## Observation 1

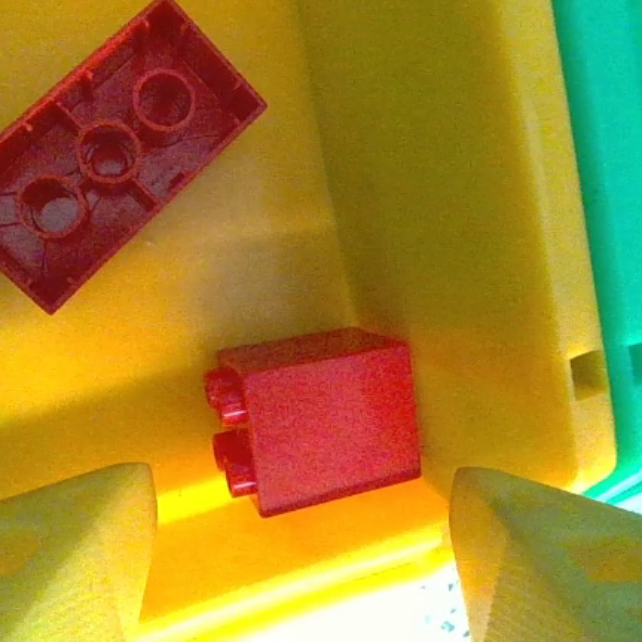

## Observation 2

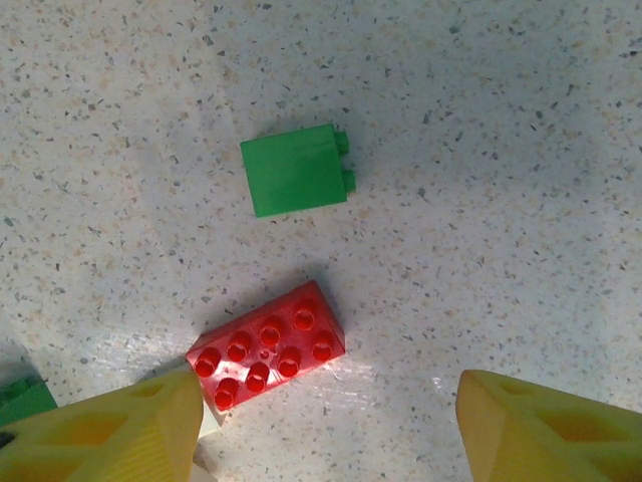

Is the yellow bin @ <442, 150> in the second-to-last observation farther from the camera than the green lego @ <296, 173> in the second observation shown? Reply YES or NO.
NO.

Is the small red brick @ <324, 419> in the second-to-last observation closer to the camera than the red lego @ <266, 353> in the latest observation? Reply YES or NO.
YES.

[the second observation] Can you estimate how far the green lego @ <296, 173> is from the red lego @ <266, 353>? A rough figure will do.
About 77 millimeters.

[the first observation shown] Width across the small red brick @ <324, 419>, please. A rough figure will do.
About 46 millimeters.

